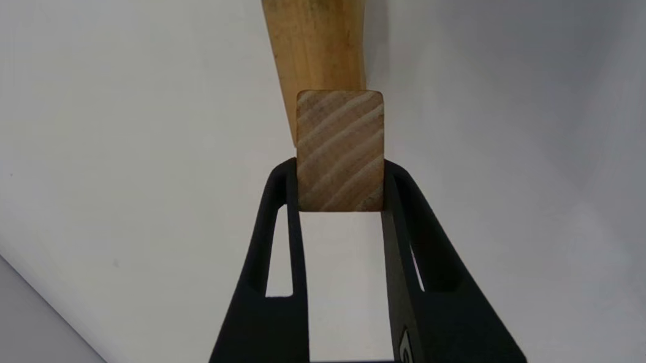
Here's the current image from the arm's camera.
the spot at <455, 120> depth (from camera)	19 cm
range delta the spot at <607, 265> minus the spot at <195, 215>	-6 cm
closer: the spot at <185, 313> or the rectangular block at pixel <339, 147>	the rectangular block at pixel <339, 147>
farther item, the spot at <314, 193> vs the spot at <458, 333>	the spot at <314, 193>
